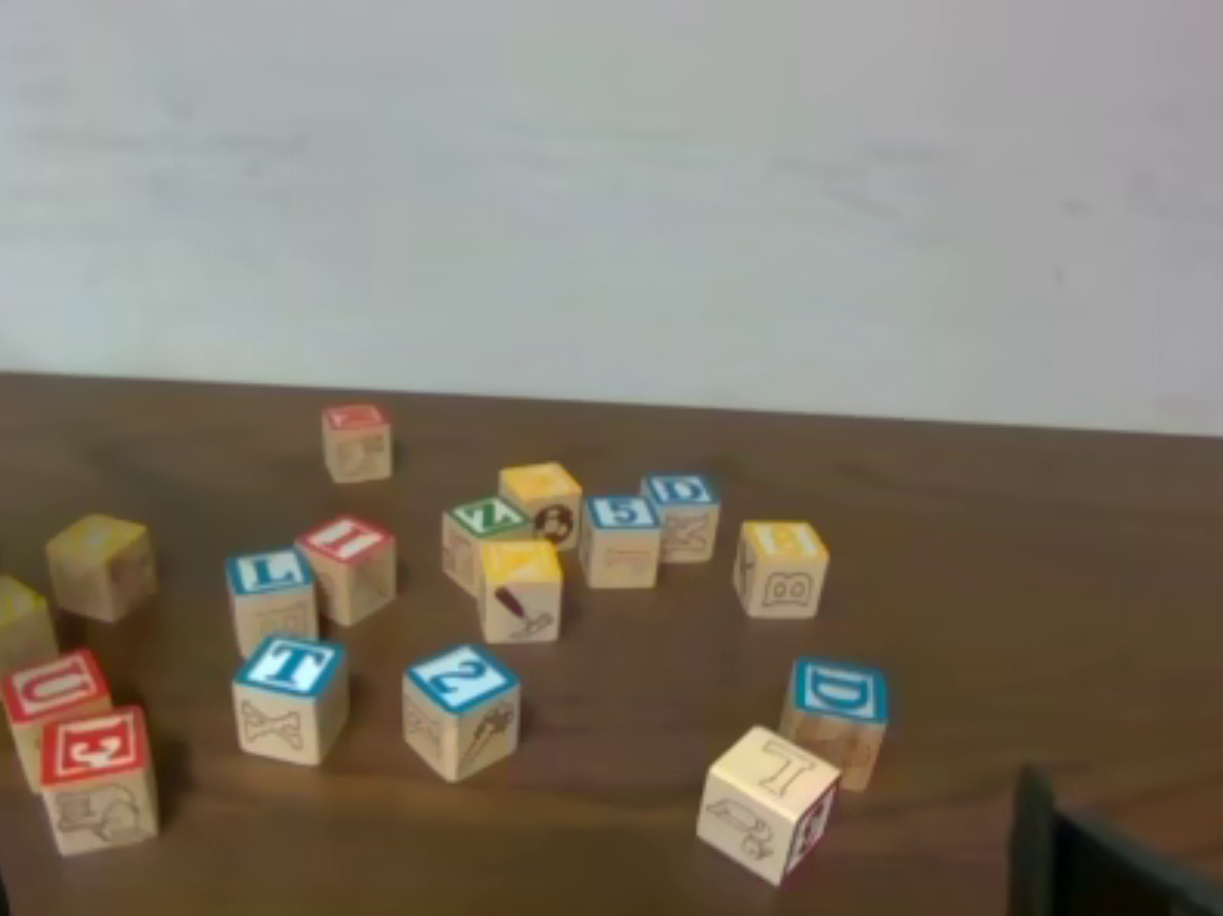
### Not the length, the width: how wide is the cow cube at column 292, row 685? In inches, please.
Around 1.5 inches.

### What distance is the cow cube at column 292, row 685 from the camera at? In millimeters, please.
Around 330 millimeters.

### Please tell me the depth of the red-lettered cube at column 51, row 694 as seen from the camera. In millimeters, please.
Around 323 millimeters.

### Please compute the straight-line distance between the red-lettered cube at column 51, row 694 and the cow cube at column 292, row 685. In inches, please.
Around 3.0 inches.

